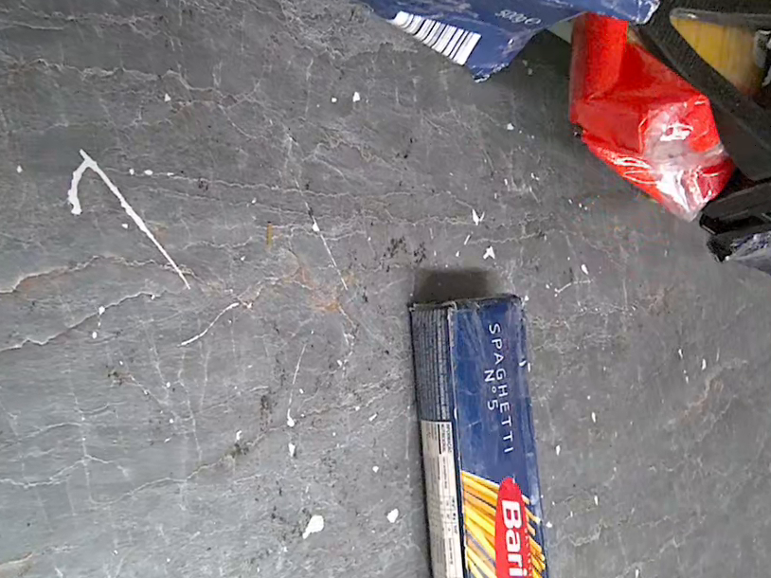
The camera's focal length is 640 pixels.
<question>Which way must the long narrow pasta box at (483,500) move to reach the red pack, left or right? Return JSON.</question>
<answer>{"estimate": "right"}</answer>
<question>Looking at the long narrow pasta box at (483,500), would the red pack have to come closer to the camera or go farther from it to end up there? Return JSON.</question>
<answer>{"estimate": "farther"}</answer>
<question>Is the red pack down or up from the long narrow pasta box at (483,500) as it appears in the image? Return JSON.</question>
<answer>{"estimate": "up"}</answer>
